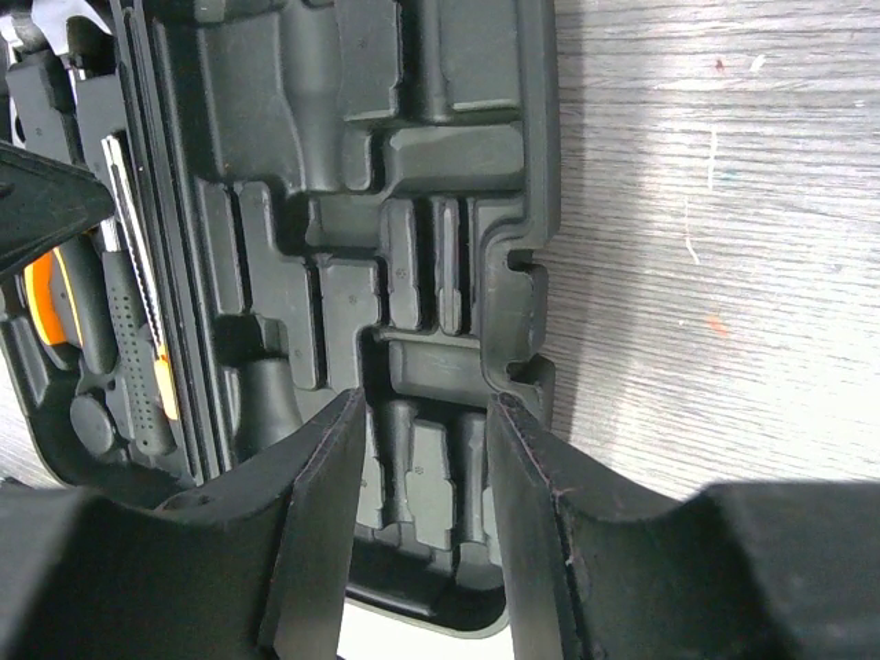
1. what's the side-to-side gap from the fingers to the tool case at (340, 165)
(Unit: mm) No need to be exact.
With respect to the gripper tips, the lateral displacement of the tool case is 30 mm to the left.
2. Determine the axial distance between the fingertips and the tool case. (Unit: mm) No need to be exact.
Counting only the direction the gripper points, the tool case is ahead of the jaw tips by 84 mm.
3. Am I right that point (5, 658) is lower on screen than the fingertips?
Yes.
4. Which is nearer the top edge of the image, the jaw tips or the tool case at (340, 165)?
The tool case at (340, 165) is nearer the top of the image than the jaw tips.
